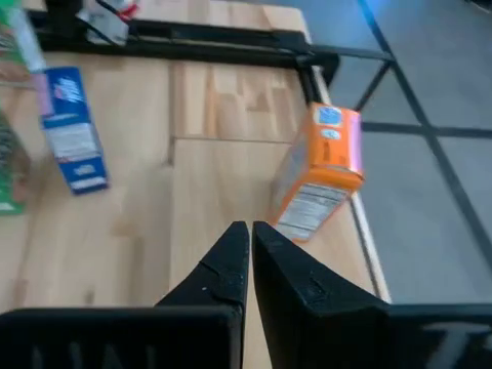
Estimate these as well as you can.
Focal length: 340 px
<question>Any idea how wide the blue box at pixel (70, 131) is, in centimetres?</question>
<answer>4.2cm wide.</answer>
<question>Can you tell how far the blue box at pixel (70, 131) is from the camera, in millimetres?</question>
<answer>Around 296mm.</answer>
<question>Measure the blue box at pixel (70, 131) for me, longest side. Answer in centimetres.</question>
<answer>13.3cm.</answer>
